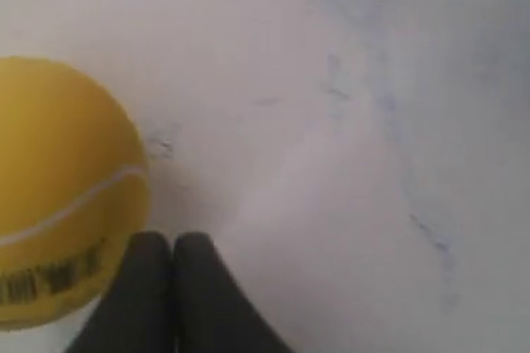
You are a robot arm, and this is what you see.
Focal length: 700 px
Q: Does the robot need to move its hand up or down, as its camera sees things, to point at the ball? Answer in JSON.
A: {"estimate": "up"}
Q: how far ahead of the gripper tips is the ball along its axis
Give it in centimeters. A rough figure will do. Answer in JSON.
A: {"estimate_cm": 1}
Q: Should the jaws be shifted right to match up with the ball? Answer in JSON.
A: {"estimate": false}
